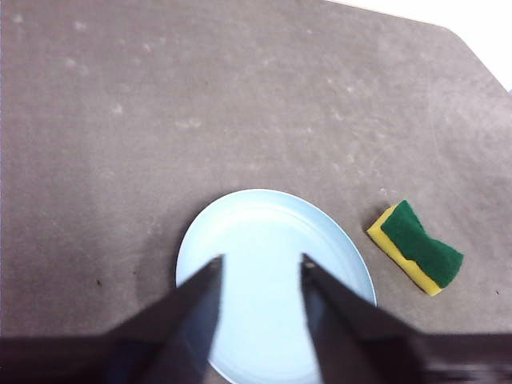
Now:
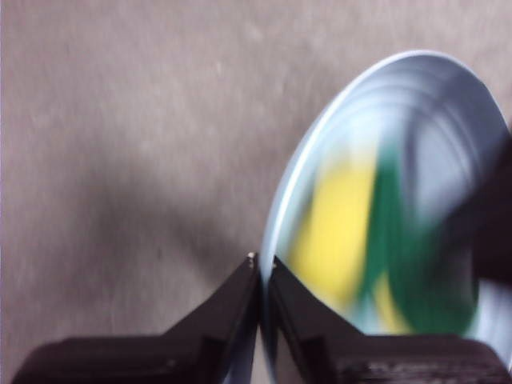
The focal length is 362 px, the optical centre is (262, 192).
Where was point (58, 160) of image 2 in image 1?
[192, 155]
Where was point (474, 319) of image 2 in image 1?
out of view
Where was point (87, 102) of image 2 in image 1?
[216, 122]
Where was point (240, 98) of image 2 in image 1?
[324, 153]
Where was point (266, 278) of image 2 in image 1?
on the gripper
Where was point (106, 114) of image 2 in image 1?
[229, 134]
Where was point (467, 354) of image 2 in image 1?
on the gripper
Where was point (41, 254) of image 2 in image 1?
[171, 218]
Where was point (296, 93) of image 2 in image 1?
[364, 163]
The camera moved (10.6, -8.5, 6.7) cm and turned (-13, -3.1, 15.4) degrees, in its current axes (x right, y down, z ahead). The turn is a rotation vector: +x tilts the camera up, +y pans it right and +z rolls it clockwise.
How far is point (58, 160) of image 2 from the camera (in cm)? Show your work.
Same point in image 1: (192, 155)
Lens distortion: small
With the camera's turn undone = (192, 155) rotated by (13, 3.1, -15.4) degrees = (191, 89)
Disparity in x = 191 - 58 = 133 px
Pixels from centre = 191 - 262 = -71 px
Depth = (focal length × move right - pixels from centre × move ahead) / disparity = (362 × 10.6 - (-71) × 6.7) / 133 = (3837.2 - (-475.7)) / 133 = 4312.9 / 133 = 32.4 cm
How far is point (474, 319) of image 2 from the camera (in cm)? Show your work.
Same point in image 1: out of view, so can't triangulate
Depth ≈ 19.9 cm
